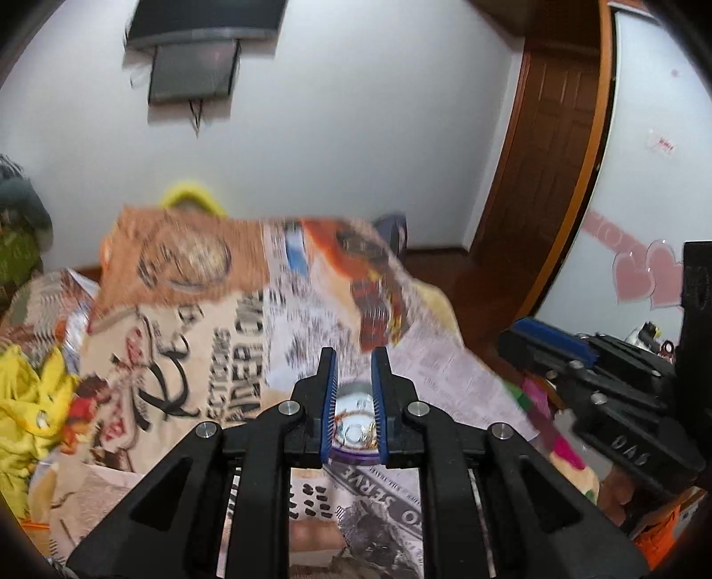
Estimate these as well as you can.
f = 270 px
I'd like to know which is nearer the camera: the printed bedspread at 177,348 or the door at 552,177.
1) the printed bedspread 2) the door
1
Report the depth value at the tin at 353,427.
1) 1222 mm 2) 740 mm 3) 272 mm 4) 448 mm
3
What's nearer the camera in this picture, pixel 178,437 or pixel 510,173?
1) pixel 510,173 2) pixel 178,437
2
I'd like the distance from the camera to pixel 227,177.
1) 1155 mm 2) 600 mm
1
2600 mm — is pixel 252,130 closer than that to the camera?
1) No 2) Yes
2
